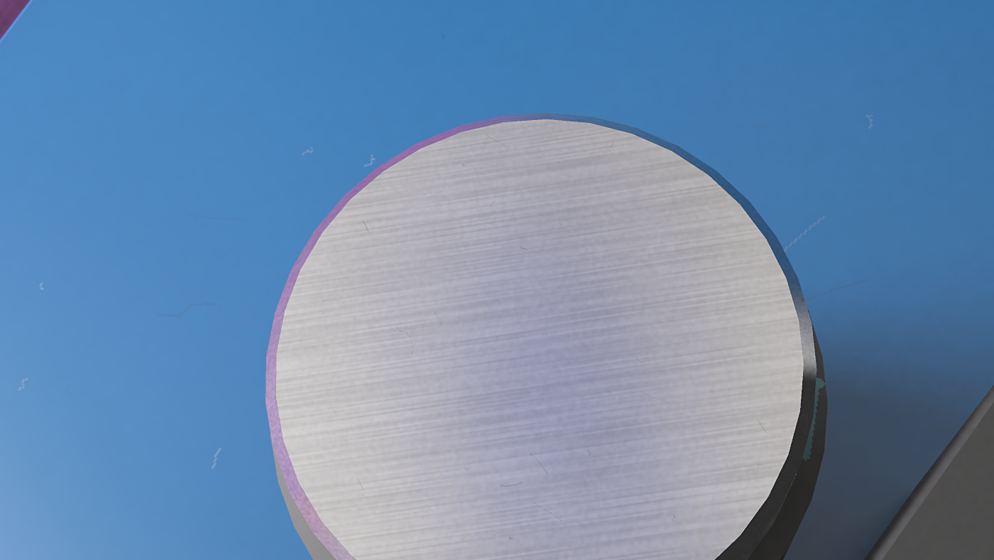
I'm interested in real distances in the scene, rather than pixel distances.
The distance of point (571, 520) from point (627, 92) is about 17.7 cm.
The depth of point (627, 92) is 37.0 cm.
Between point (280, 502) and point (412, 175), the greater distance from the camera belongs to point (280, 502).
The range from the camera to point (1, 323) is 36.5 cm.
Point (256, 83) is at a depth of 38.0 cm.
